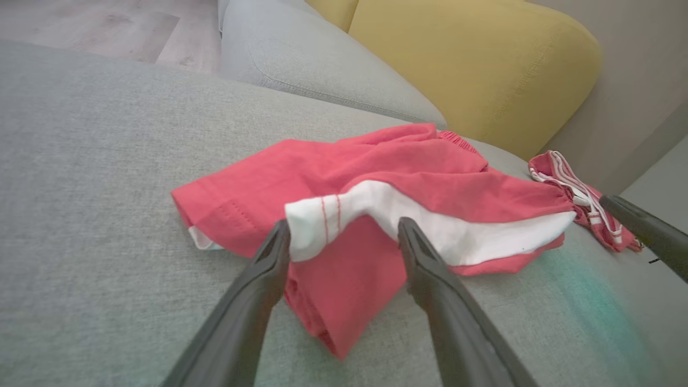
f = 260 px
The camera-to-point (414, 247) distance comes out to 8.8 cm.
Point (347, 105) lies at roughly 56.9 cm from the camera.
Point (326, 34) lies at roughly 88.6 cm from the camera.
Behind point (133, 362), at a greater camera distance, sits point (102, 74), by 12.7 cm.
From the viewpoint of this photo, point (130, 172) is 14.7 cm away.
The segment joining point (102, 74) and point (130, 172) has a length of 14.8 cm.
